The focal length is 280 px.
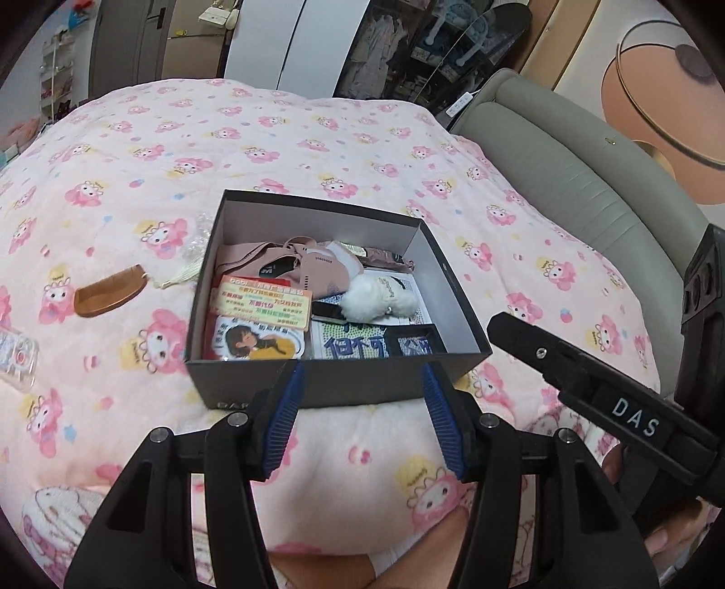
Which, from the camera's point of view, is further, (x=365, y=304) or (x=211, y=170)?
(x=211, y=170)

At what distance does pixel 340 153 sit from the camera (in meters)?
0.68

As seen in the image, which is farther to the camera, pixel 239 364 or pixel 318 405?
pixel 318 405

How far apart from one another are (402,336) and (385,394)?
0.08m

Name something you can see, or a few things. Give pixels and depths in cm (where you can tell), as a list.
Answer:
- clear plastic case [18,358]
- pale tassel [181,271]: 32.0 cm
- pink cartoon-print blanket [136,136]

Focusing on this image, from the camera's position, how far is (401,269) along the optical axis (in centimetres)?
43.7

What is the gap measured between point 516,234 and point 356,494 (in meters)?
0.61

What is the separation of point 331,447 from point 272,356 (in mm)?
108

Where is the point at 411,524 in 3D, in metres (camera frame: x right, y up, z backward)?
(0.051, -0.226, -0.204)

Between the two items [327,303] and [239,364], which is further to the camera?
[327,303]

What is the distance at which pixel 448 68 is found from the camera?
1.45 meters

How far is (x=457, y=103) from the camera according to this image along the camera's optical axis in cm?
113.6

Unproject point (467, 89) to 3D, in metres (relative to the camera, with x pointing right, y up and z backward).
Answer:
(0.824, 1.593, -1.597)

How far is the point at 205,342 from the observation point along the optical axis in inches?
9.48

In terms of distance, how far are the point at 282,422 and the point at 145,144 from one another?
29.24 inches

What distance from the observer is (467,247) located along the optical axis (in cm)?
56.8

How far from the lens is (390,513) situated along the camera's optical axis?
20.8 cm

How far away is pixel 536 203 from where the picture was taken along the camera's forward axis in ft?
2.66
